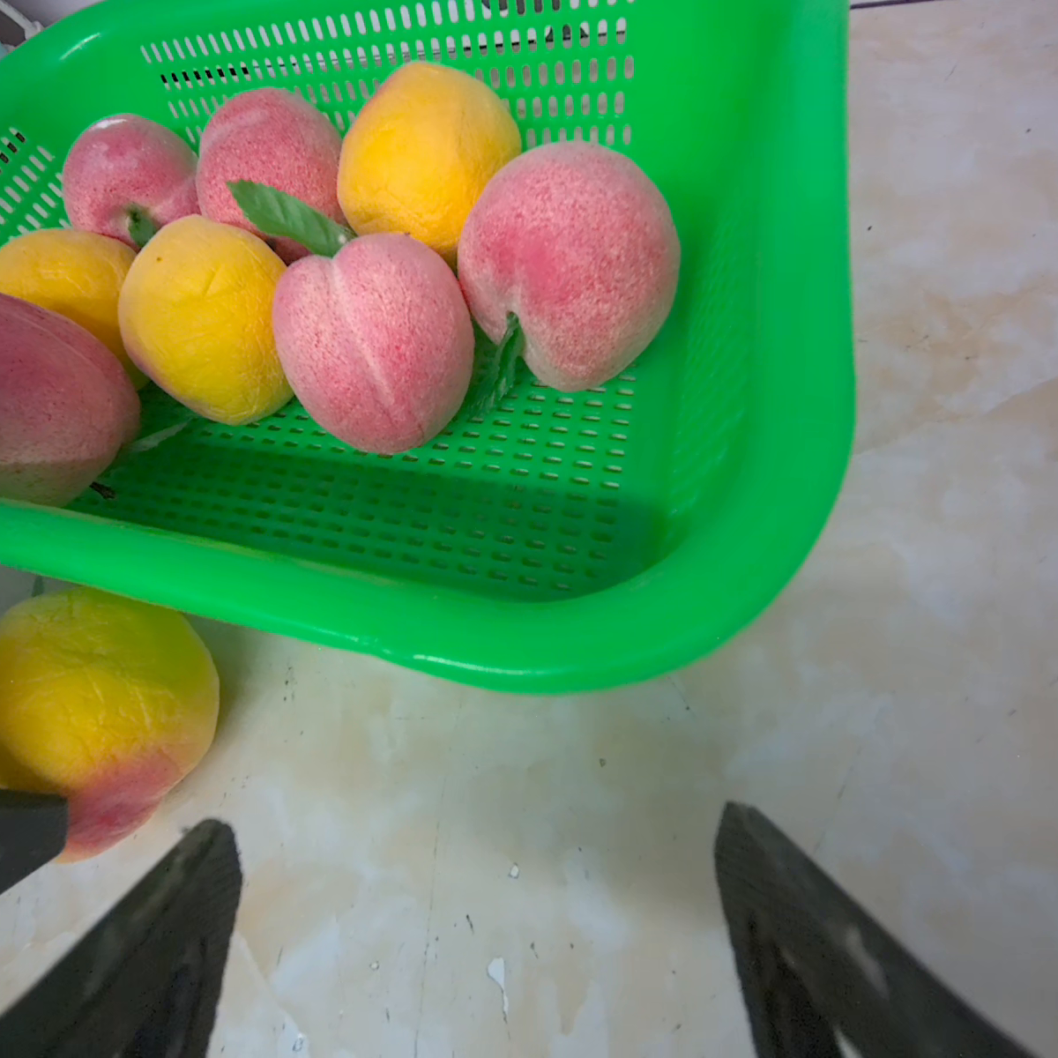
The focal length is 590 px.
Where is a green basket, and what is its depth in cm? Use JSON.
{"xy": [556, 553], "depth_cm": 22.1}
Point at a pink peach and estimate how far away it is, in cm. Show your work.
Pixel: (568, 244)
Edges: (489, 183), (655, 333)
Size in pixels = sqrt((655 - 489)^2 + (333 - 183)^2) = 224 px
True size ≈ 7.5 cm
Depth = focal length * true size / size in pixels = 590 * 7.5 / 224 = 19.8 cm
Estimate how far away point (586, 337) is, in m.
0.204
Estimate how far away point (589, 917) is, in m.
0.173
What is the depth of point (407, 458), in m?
0.254
